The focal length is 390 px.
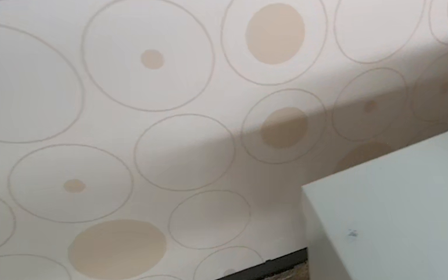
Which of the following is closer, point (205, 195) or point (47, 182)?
point (47, 182)

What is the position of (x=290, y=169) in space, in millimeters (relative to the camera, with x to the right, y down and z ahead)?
(86, 36, 509)

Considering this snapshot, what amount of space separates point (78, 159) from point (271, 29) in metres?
0.221

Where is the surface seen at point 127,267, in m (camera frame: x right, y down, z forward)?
(-0.118, 0.159, 0.556)

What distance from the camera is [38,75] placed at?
15.19 inches

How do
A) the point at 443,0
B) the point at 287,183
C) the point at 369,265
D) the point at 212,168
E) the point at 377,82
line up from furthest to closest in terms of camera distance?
the point at 287,183
the point at 212,168
the point at 377,82
the point at 443,0
the point at 369,265

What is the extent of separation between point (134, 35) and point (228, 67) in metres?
0.083

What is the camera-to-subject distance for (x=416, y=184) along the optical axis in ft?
0.642

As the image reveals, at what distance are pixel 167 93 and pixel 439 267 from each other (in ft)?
1.017

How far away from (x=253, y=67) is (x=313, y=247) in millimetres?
227

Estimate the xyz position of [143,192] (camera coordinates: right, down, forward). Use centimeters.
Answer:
(-8.3, 5.8, 48.6)

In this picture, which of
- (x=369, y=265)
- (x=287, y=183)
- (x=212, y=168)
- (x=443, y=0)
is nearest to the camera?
(x=369, y=265)

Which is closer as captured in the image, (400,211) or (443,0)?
(400,211)

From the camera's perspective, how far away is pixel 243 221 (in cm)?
55.0

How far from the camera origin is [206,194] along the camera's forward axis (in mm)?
508

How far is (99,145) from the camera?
43.9 centimetres

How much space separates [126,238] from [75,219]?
2.38 inches

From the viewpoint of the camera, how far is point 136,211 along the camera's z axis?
1.645 ft

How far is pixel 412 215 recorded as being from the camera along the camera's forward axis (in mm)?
183

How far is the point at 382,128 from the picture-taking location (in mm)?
494

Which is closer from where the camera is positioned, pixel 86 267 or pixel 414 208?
pixel 414 208

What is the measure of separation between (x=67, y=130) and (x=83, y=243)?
0.152 metres

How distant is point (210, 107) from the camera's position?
1.418 feet
